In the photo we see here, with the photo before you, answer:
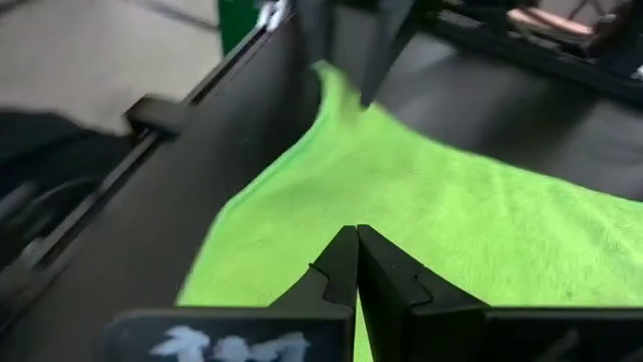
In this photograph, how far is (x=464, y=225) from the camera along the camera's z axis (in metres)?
0.22

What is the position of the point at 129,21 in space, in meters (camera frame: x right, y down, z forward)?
(-0.982, -0.813, 1.631)

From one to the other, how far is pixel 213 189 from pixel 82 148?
85 mm

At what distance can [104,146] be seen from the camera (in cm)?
20.5

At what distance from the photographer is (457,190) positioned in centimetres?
23.3

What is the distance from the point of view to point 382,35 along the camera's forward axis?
19.0 cm

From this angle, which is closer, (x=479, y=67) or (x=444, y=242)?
(x=444, y=242)

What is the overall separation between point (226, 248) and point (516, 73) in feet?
1.12

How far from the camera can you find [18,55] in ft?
4.49

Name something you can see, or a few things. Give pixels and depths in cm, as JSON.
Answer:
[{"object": "towel", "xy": [453, 231], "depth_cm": 21.2}]

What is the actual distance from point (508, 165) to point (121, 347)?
0.921ft

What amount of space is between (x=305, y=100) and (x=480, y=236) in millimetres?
161

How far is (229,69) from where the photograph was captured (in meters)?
0.27

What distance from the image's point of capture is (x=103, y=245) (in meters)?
0.17

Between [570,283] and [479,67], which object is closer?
[570,283]

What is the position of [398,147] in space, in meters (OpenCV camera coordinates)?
(0.056, -0.027, 0.247)

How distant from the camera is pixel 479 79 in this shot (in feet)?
1.06

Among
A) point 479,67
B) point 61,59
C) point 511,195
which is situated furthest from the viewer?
point 61,59
